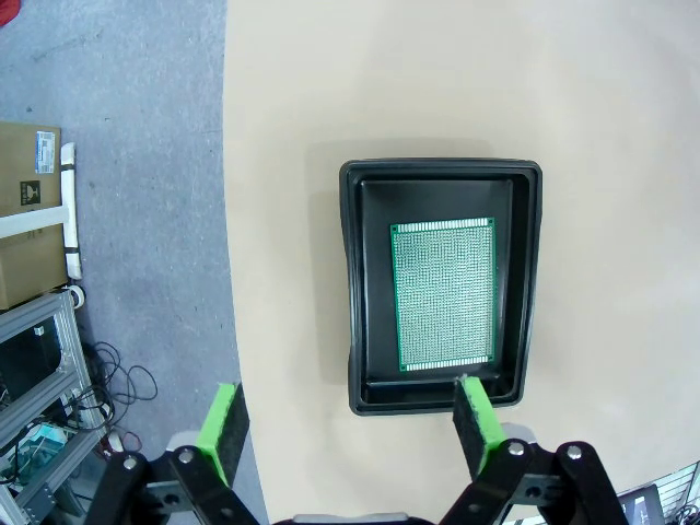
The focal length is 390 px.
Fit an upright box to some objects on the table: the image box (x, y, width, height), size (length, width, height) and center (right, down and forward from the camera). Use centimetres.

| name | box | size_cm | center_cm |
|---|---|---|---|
| black plastic tray | [340, 159, 201, 257] | [18.9, 13.9, 3.5] | [6.6, 2.1, 28.1] |

